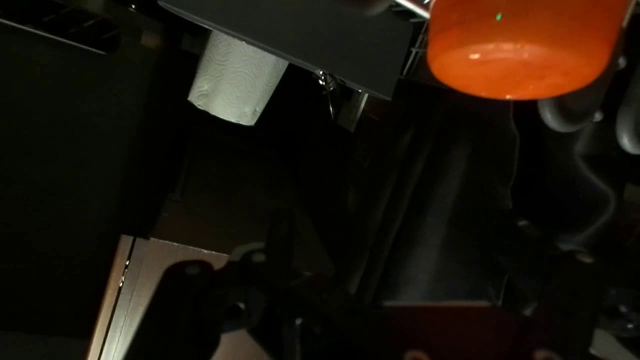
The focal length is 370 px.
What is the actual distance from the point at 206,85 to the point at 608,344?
1.968ft

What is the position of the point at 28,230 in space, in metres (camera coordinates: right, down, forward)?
(-1.177, 0.197, 1.473)

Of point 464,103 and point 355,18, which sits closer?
point 464,103

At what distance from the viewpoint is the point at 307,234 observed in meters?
0.878

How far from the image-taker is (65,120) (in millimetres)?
1378

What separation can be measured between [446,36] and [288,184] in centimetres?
110.0

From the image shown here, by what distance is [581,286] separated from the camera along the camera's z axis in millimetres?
93

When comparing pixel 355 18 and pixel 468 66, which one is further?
pixel 355 18

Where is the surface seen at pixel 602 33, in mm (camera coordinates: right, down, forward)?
(84, -45, 111)

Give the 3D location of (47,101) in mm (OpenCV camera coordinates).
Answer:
(-1010, -295, 1351)

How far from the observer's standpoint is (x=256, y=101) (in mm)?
641

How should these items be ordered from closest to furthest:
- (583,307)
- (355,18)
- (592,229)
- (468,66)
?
(583,307), (468,66), (592,229), (355,18)

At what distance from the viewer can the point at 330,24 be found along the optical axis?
0.455m

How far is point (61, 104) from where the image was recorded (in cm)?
136.1

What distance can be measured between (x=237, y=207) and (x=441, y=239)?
23.38 inches

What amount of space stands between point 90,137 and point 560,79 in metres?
1.618

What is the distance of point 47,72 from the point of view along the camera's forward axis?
1.323m

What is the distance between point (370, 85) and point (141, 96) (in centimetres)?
120.0

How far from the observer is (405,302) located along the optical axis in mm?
411

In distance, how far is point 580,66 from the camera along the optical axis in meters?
0.116

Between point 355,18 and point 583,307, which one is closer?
point 583,307

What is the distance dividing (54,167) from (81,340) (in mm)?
820

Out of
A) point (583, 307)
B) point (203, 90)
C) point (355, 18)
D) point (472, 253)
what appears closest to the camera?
point (583, 307)
